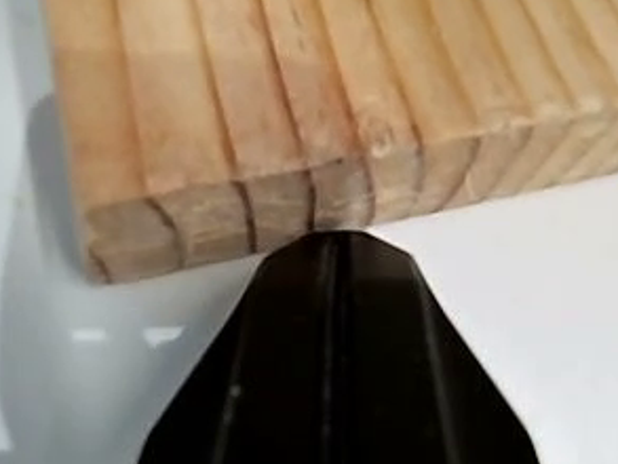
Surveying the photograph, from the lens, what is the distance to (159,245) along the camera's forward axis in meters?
0.09

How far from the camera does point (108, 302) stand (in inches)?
3.63

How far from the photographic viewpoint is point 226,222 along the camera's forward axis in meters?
0.09

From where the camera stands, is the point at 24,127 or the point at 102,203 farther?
the point at 24,127

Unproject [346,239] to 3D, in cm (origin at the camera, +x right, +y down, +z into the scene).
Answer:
(0.5, 0.1, 8.7)

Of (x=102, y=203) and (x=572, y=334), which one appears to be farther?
(x=572, y=334)

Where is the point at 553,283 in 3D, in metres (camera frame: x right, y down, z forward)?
(0.040, 0.008, 0.102)

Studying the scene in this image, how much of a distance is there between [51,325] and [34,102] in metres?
0.03

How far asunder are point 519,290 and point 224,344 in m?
0.05

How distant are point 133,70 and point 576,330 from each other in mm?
77

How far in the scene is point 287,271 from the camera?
3.21 inches

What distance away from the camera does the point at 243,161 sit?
8.0 cm

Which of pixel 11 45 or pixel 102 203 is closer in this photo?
pixel 102 203

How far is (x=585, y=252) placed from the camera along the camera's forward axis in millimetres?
105

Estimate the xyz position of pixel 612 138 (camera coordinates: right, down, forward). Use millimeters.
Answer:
(48, -15, 98)

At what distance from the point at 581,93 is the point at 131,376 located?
74mm

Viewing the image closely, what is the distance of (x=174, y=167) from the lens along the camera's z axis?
79 millimetres

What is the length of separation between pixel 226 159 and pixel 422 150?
0.03m

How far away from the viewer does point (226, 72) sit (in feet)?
0.27

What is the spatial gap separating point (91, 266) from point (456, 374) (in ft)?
0.17

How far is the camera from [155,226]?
0.08 meters
